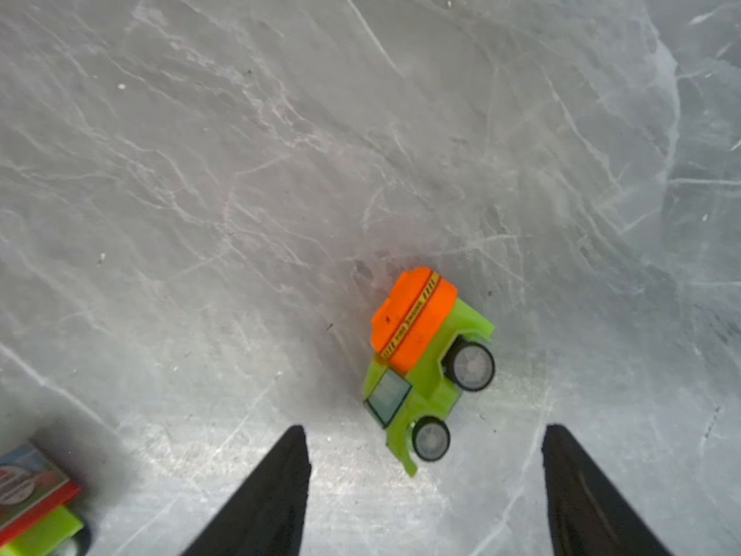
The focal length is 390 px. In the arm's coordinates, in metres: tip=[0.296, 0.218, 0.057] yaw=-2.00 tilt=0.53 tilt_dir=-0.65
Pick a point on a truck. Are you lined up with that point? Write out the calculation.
Truck: pixel (428, 367)
Going straight down, the gripper lands at: (421, 414)
Offset right in the image ~ 0.002 m
Offset up in the image ~ 0.012 m
Image right, in the arm's axes = (cos(yaw), sin(yaw)) = (cos(-2.00), sin(-2.00)) = (-0.416, -0.909)
Image up, in the arm's axes = (-sin(yaw), cos(yaw)) = (0.909, -0.416)
Move = offset right * image right + offset up * image up = 0.002 * (-0.416, -0.909) + 0.012 * (0.909, -0.416) = (0.010, -0.007) m
Goal = tip + move = (0.296, 0.218) + (0.010, -0.007) = (0.306, 0.211) m
Length of the move = sqrt(0.010**2 + (-0.007)**2) = 0.012 m
Lined up (within 0.02 m)? 0.012 < 0.02, so yes
